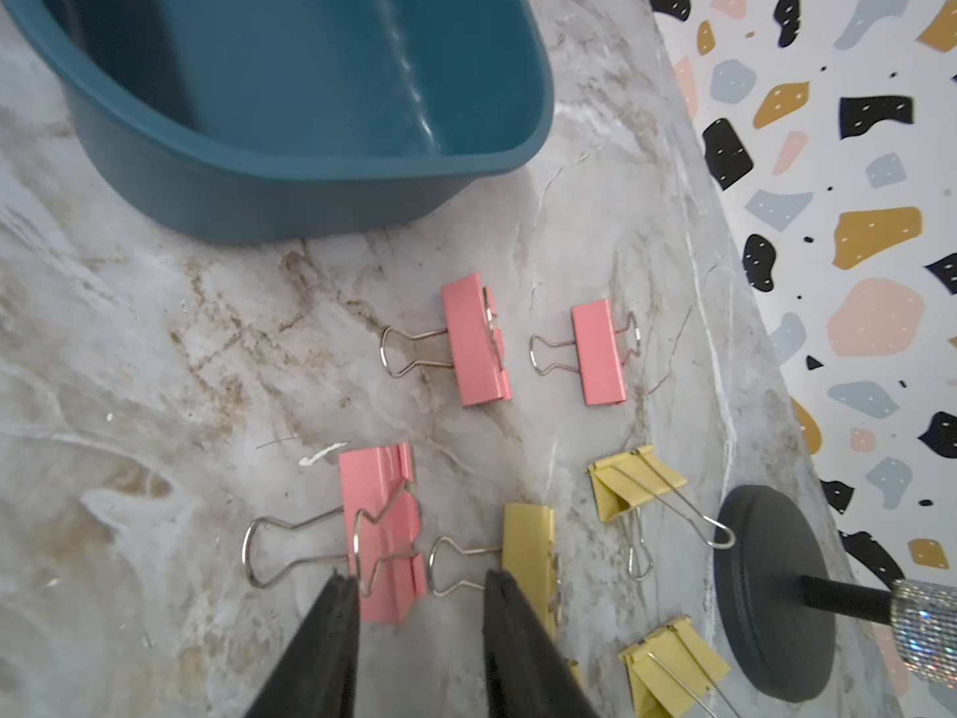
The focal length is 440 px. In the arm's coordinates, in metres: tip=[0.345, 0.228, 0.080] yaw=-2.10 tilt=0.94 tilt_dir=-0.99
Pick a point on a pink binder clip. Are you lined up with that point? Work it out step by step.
Pink binder clip: at (381, 532)
Going straight down, the gripper lands at: (322, 563)
Gap right in the picture ≈ 0.014 m
Gap up in the picture ≈ 0.009 m
Picture right, in the arm's axes = (cos(yaw), sin(yaw)) = (cos(-2.10), sin(-2.10)) = (-0.505, -0.863)
Picture up, in the arm's axes = (-sin(yaw), cos(yaw)) = (0.863, -0.505)
Move = gap right · picture right + gap up · picture up = 0.014 · (-0.505, -0.863) + 0.009 · (0.863, -0.505) = (0.001, -0.017) m
Goal = tip + move = (0.345, 0.228) + (0.001, -0.017) = (0.346, 0.211) m
Length of the move = √(0.001² + (-0.017)²) = 0.017 m
Lined up (within 0.02 m)? 0.017 < 0.02, so yes
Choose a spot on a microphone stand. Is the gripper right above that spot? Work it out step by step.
Microphone stand: at (771, 600)
Going straight down, the gripper lands at: (322, 563)
Gap right in the picture ≈ 0.259 m
Gap up in the picture ≈ -0.027 m
Picture right, in the arm's axes = (cos(yaw), sin(yaw)) = (cos(-2.10), sin(-2.10)) = (-0.505, -0.863)
Picture up, in the arm's axes = (-sin(yaw), cos(yaw)) = (0.863, -0.505)
Move = gap right · picture right + gap up · picture up = 0.259 · (-0.505, -0.863) + (-0.027) · (0.863, -0.505) = (-0.154, -0.210) m
Goal = tip + move = (0.345, 0.228) + (-0.154, -0.210) = (0.191, 0.018) m
Length of the move = √((-0.154)² + (-0.210)²) = 0.260 m
Lined up (within 0.02 m)? 0.260 ≥ 0.02, so no
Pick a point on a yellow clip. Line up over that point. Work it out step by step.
Yellow clip: at (529, 546)
Going straight down, the gripper lands at: (322, 563)
Gap right in the picture ≈ 0.081 m
Gap up in the picture ≈ 0.004 m
Picture right, in the arm's axes = (cos(yaw), sin(yaw)) = (cos(-2.10), sin(-2.10)) = (-0.505, -0.863)
Picture up, in the arm's axes = (-sin(yaw), cos(yaw)) = (0.863, -0.505)
Move = gap right · picture right + gap up · picture up = 0.081 · (-0.505, -0.863) + 0.004 · (0.863, -0.505) = (-0.037, -0.072) m
Goal = tip + move = (0.345, 0.228) + (-0.037, -0.072) = (0.308, 0.156) m
Length of the move = √((-0.037)² + (-0.072)²) = 0.081 m
Lined up to begin with (within 0.02 m)? 0.081 ≥ 0.02, so no
